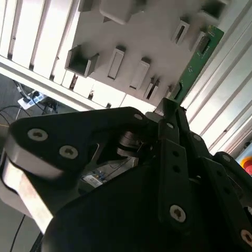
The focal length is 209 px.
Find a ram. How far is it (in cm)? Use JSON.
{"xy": [197, 55], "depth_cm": 16.2}
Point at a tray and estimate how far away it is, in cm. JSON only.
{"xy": [142, 37], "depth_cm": 34.3}
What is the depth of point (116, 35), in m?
0.344
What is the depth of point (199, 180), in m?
0.098
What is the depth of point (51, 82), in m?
0.400
